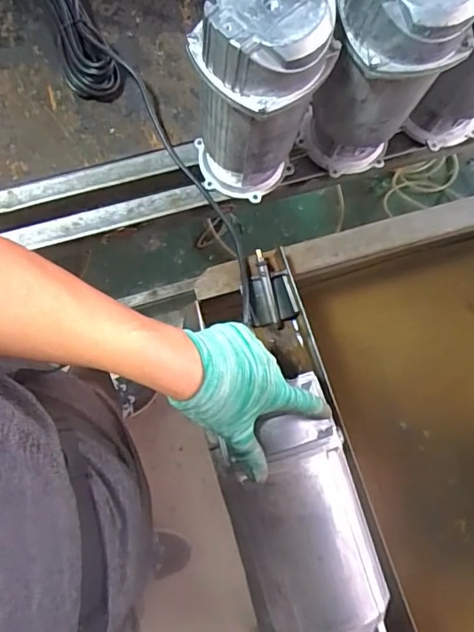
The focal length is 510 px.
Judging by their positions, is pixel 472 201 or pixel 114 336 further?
pixel 472 201

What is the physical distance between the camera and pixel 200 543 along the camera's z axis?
139.8 centimetres

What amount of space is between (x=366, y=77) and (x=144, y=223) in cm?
34.3

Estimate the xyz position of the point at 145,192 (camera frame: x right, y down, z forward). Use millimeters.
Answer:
(-131, -176, 713)

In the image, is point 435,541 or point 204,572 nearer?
point 435,541

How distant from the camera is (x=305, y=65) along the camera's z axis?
1.477 feet

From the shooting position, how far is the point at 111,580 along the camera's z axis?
44.0 cm

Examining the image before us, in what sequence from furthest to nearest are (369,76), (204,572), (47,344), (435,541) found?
(204,572), (435,541), (369,76), (47,344)

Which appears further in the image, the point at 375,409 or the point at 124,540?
the point at 375,409

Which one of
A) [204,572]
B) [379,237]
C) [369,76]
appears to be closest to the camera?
[369,76]

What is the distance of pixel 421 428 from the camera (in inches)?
33.95

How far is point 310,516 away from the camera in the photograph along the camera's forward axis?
20.26 inches

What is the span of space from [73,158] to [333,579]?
1.970 ft

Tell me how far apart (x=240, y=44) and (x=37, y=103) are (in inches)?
17.18

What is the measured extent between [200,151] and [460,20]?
36.8 centimetres

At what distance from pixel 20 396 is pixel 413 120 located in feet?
1.986

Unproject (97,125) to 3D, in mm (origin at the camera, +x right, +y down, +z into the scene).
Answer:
(-207, -281, 726)

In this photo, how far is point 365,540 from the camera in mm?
534

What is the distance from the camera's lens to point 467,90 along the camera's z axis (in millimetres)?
632

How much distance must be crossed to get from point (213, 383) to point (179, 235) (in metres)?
1.140

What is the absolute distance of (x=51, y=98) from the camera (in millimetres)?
723

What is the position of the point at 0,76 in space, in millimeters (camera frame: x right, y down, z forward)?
(-363, -366, 737)

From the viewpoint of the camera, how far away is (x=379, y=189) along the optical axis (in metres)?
1.620
